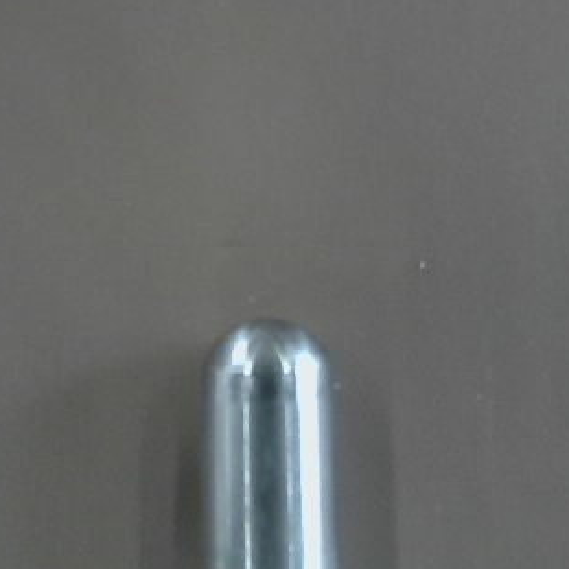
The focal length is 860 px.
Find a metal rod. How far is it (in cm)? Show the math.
Location: (273, 452)
Edges: (204, 463), (333, 460)
Apparent size = √((333 - 204)² + (463 - 460)²) = 129 px
Real size ≈ 2.4 cm
Distance = focal length × real size / apparent size = 860 × 2.4 / 129 = 16.0 cm
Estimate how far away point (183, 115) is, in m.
0.172
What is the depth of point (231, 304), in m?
0.169
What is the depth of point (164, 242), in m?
0.170
